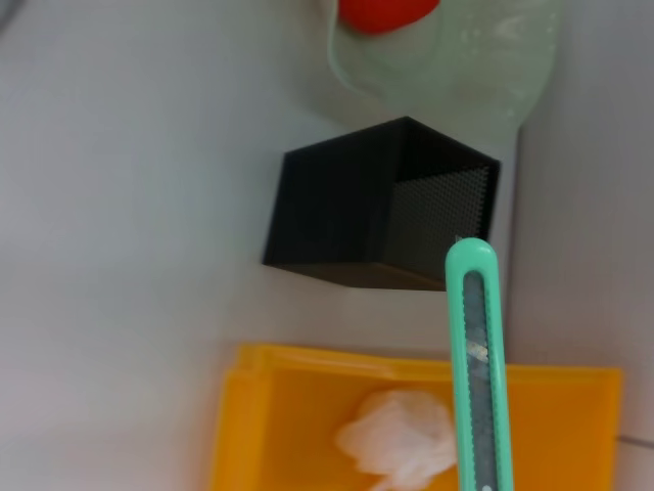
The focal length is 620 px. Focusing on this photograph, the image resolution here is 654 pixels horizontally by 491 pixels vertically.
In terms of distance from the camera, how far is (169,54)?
1.097 feet

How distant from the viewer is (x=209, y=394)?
34.4 centimetres

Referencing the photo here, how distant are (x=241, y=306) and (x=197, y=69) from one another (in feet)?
0.442

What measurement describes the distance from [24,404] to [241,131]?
0.180 metres

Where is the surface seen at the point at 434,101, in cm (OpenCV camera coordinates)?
(7.1, -10.2, 43.8)

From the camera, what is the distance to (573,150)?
0.466 m

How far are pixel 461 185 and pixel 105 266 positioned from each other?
7.32 inches

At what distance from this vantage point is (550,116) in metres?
0.487

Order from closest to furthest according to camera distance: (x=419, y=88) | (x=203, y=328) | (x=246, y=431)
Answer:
(x=246, y=431)
(x=203, y=328)
(x=419, y=88)

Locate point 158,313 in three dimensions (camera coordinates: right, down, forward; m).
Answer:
(-0.092, 0.035, 0.328)

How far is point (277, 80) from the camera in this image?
373 mm

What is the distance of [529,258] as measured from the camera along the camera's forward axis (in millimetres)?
488

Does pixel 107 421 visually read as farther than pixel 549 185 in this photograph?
No

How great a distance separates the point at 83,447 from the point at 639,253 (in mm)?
357

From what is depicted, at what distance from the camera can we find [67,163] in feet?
0.996

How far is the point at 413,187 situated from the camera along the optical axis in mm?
301

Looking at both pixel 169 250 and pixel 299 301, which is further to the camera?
pixel 299 301

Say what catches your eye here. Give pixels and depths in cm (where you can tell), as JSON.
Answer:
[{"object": "trash can", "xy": [296, 430], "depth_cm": 37.4}, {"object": "art knife", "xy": [478, 367]}, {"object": "pen holder", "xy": [383, 210], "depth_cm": 28.4}]
